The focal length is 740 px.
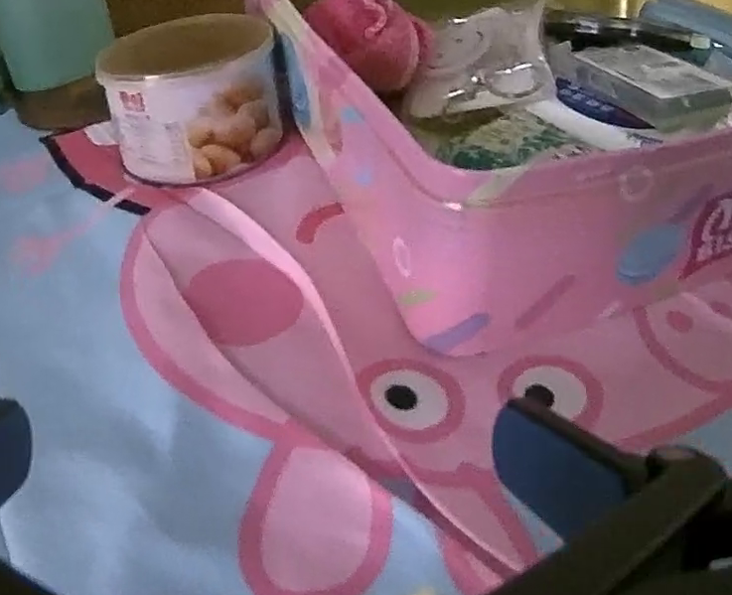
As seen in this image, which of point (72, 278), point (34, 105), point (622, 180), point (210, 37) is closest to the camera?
point (622, 180)

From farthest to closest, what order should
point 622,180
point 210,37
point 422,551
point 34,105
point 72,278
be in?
point 34,105, point 210,37, point 72,278, point 622,180, point 422,551

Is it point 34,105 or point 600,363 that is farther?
point 34,105

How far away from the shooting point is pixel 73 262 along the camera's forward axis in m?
0.271

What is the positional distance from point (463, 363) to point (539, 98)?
0.151 meters

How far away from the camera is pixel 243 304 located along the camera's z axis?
249 mm

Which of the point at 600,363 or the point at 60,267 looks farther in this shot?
the point at 60,267

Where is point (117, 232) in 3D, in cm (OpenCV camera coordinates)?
(-10.1, -2.6, 28.4)

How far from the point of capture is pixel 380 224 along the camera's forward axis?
0.802 feet

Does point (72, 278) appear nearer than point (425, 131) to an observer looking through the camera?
Yes

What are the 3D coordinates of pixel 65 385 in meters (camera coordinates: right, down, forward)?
(-0.097, 0.030, 0.222)

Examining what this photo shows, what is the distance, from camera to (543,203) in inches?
7.83

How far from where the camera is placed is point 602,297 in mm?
236

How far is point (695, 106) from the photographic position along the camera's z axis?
28.5cm

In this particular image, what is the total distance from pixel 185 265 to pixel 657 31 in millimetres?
268

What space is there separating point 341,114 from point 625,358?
128 mm

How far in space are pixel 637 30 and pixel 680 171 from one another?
0.174 meters

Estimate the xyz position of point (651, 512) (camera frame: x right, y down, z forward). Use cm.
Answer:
(3.4, 2.5, 7.8)

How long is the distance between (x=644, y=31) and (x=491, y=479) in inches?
10.35

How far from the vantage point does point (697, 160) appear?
212 millimetres

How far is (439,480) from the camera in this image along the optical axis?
7.88 inches

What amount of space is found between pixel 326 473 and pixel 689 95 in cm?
21.8

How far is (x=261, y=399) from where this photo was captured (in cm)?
21.8
